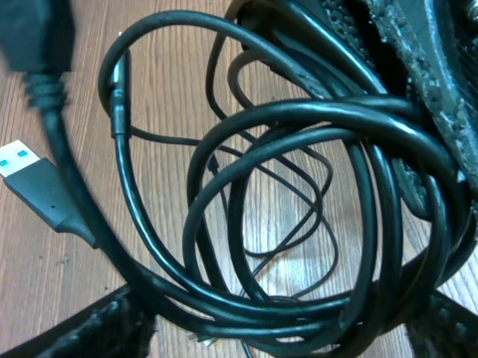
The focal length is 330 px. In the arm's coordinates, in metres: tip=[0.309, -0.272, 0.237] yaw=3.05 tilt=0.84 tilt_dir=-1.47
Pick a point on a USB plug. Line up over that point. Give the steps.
USB plug: at (61, 213)
Where the gripper would land: (281, 293)
Error right in the picture ≈ -0.074 m
Error up in the picture ≈ 0.025 m
Picture right, in the arm's axes = (cos(yaw), sin(yaw)) = (cos(3.05), sin(3.05)) = (-0.996, 0.091)
Picture up, in the arm's axes = (-sin(yaw), cos(yaw)) = (-0.091, -0.996)
Move = error right * picture right + error up * picture up = -0.074 * (-0.996, 0.091) + 0.025 * (-0.091, -0.996) = (0.071, -0.032) m
Target = tip + move = (0.309, -0.272) + (0.071, -0.032) = (0.380, -0.304) m
Distance to move = sqrt(0.071^2 + (-0.032)^2) = 0.078 m
Lined up to begin with (within 0.02 m)? 0.078 >= 0.02, so no
